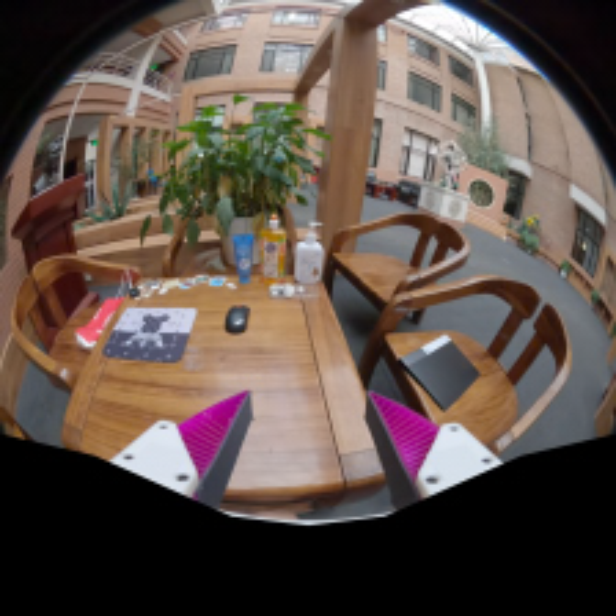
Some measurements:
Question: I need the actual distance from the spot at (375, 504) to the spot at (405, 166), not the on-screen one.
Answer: approx 855.0 cm

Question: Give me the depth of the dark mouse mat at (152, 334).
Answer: Estimated at 51.9 cm.

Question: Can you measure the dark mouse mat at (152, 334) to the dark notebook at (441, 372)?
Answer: It comes to 88.3 cm.

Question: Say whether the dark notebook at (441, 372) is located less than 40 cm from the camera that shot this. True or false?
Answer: false

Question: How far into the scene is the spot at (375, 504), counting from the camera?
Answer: The camera is 74.3 cm from the spot at (375, 504).

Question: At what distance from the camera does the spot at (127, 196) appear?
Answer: About 228.6 cm from the camera.

